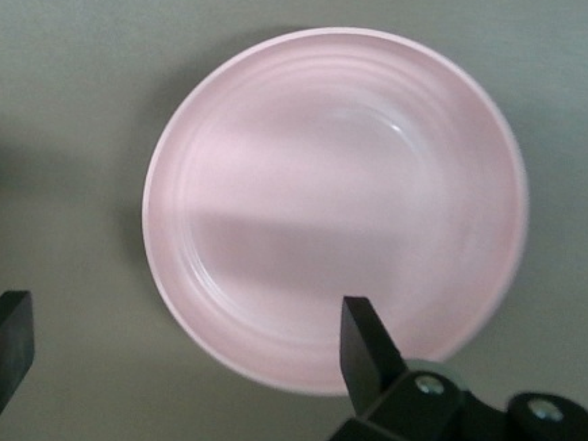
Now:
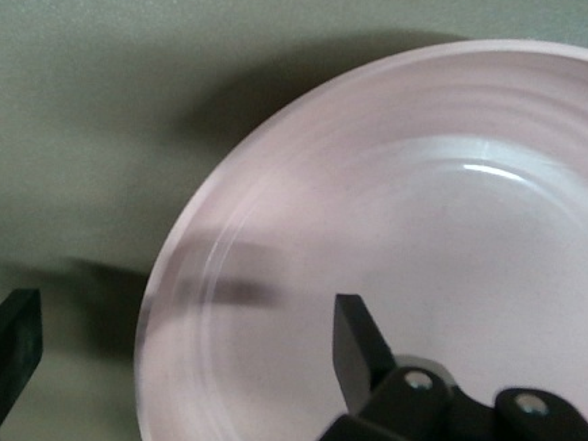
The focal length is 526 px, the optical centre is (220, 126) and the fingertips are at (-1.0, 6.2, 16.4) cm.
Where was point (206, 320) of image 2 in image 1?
[181, 236]
